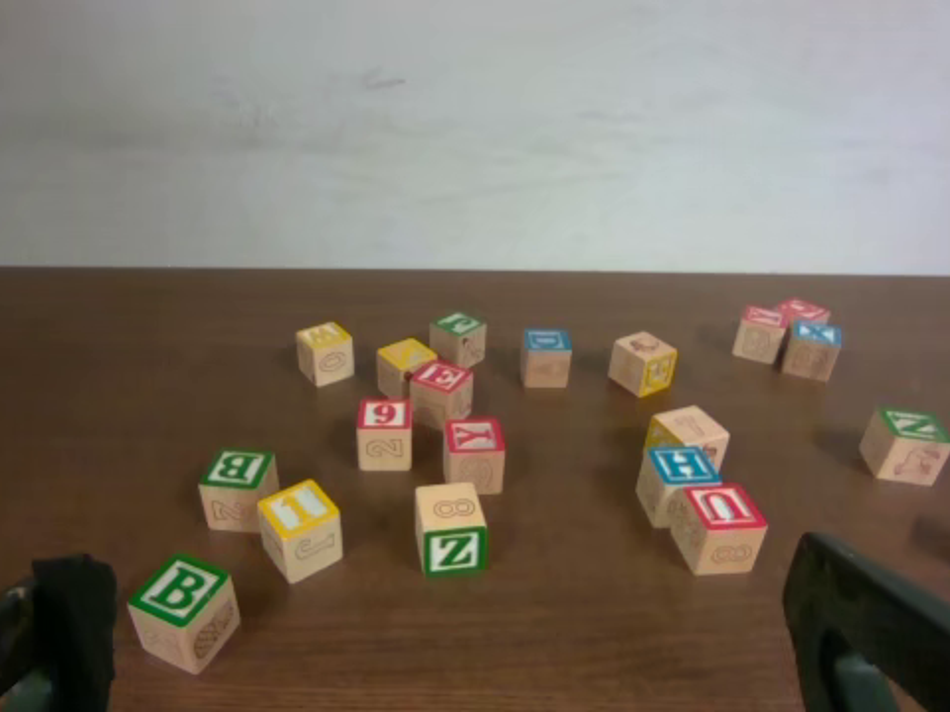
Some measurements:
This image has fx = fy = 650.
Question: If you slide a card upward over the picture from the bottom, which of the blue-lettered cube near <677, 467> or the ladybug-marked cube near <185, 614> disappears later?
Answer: The blue-lettered cube

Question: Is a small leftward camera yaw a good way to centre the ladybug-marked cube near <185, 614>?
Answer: Yes

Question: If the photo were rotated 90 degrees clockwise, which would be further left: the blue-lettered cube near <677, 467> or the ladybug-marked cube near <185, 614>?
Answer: The ladybug-marked cube

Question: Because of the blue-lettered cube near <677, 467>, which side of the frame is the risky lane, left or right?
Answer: Right

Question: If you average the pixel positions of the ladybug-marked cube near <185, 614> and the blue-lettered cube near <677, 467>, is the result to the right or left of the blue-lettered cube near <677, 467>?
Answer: Left

